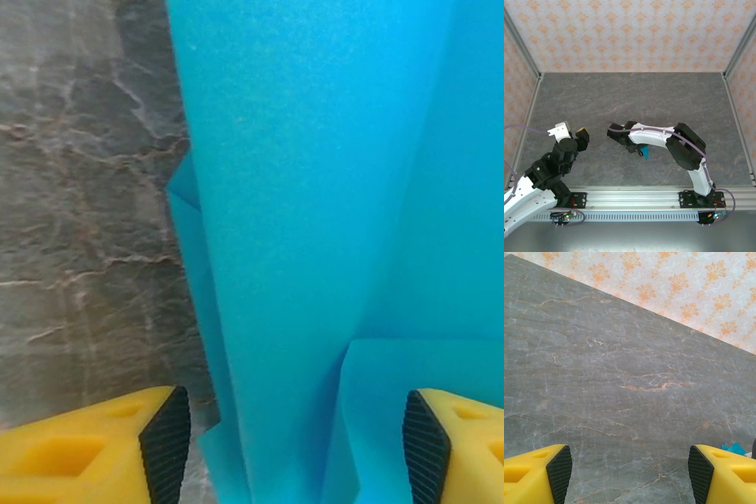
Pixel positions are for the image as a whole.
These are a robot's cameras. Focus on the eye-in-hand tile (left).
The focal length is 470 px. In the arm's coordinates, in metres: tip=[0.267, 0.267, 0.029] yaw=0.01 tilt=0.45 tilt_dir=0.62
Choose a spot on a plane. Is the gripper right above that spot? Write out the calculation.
Plane: at (412, 188)
Spot straight below the gripper: (290, 397)
Gap right in the image ≈ 0.030 m
Gap up in the image ≈ 0.042 m
Image right, in the arm's axes = (cos(yaw), sin(yaw)) = (cos(0.01), sin(0.01)) = (1.000, 0.010)
Image up, in the arm's axes = (-sin(yaw), cos(yaw)) = (-0.010, 1.000)
Move = gap right × image right + gap up × image up = 0.030 × (1.000, 0.010) + 0.042 × (-0.010, 1.000) = (0.030, 0.042) m
Target = tip + move = (0.267, 0.267) + (0.030, 0.042) = (0.297, 0.309) m
Length of the move = √(0.030² + 0.042²) = 0.052 m
Lined up (within 0.02 m)? 0.052 ≥ 0.02, so no
